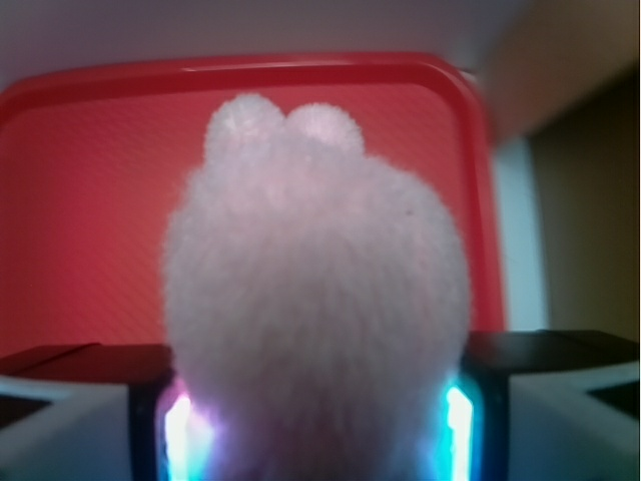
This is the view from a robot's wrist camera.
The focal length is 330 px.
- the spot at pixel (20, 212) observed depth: 266 millimetres
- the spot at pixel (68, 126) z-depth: 273 millimetres
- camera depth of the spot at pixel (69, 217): 269 millimetres
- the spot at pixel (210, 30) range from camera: 253 millimetres
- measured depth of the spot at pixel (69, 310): 265 millimetres
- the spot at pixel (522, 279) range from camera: 273 millimetres
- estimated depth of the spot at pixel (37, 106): 272 millimetres
